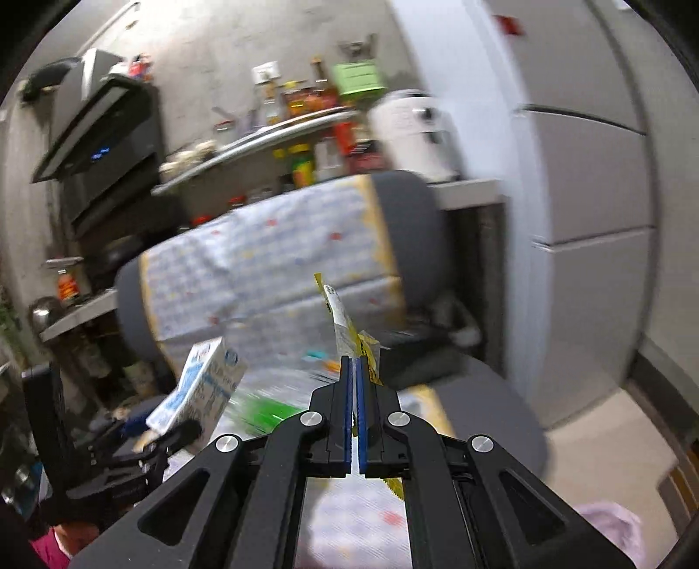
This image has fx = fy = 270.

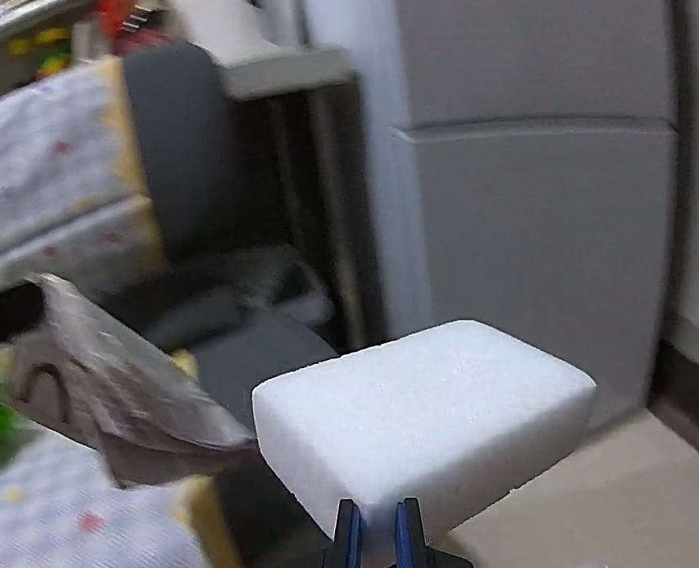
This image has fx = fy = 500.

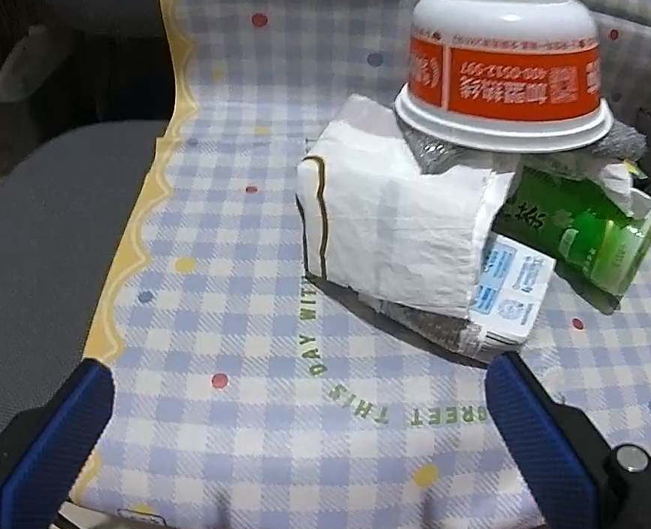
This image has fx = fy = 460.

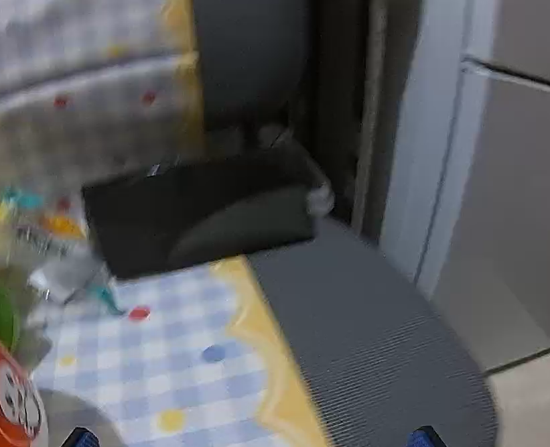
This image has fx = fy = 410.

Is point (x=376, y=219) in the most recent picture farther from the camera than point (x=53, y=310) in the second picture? yes
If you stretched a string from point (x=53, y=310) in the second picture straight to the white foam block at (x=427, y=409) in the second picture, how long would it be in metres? 0.146 metres
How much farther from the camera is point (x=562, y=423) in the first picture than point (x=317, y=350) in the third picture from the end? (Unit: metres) 0.206 metres
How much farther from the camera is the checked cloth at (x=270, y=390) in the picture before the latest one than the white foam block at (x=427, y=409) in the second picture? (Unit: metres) 0.114 metres
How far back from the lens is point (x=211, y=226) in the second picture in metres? 0.577 metres
